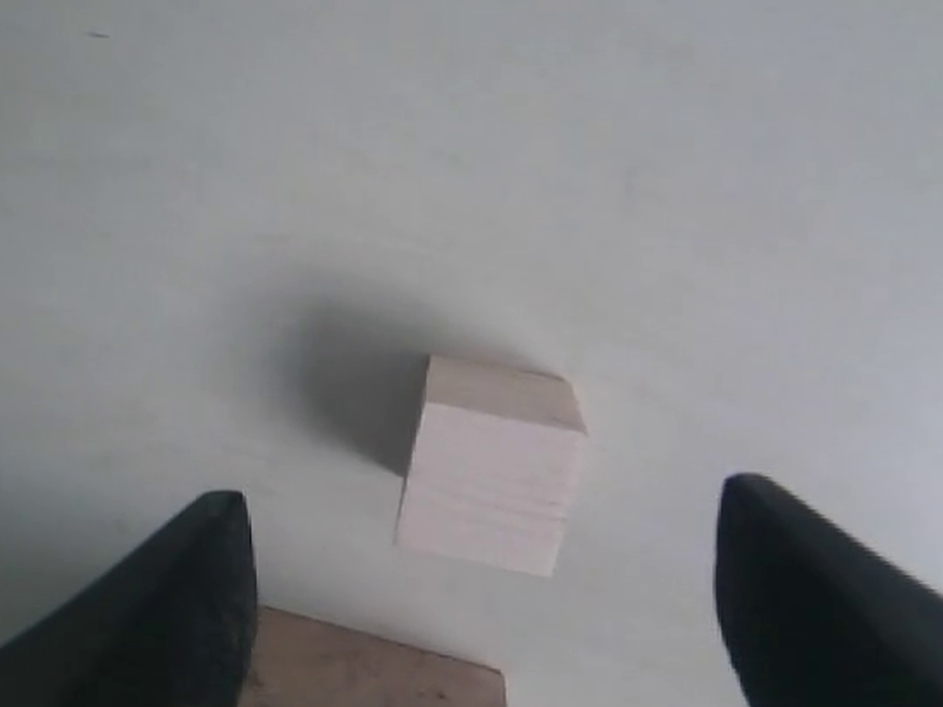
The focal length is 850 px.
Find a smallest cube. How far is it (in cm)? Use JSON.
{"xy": [494, 472], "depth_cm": 20.8}
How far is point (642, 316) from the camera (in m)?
0.241
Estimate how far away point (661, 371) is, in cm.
24.5
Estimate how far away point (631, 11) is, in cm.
22.4
